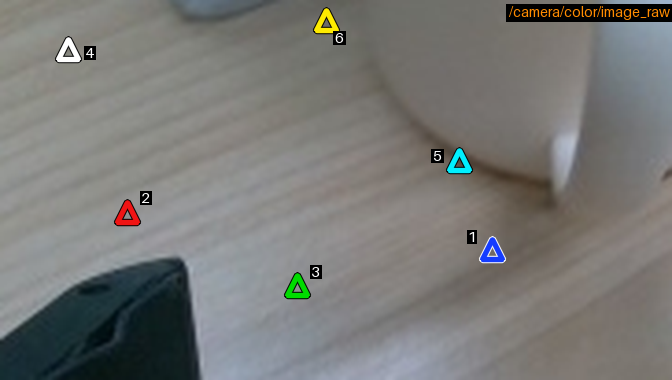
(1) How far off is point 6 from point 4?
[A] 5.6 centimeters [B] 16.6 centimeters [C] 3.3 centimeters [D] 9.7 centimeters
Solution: A
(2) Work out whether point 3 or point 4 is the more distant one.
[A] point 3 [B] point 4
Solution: B
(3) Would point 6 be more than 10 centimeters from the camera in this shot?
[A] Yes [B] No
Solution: A
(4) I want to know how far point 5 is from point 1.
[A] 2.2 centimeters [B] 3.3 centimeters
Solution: A
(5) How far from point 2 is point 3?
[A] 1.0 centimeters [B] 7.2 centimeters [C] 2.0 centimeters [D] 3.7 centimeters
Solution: D
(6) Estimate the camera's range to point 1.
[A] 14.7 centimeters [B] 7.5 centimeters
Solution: A
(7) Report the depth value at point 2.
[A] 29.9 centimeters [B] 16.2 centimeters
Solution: B
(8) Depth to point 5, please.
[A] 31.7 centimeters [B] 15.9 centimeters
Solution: B
